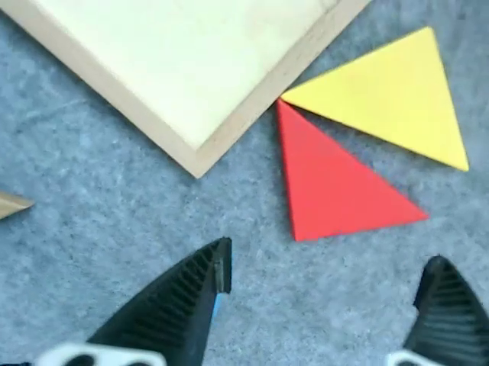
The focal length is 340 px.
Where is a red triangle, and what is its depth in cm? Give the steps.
Pixel: (337, 196)
Endpoints: (292, 235), (353, 157)
Apparent span = √((353 − 292)² + (235 − 157)²) = 99 px
Physical span ≈ 4.7 cm
Depth = focal length × physical span ÷ apparent span = 340 × 4.7 ÷ 99 = 16.1 cm
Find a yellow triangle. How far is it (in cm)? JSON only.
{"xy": [390, 94], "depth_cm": 15.1}
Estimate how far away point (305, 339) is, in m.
0.20
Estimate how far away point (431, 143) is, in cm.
15.9
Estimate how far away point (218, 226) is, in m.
0.17
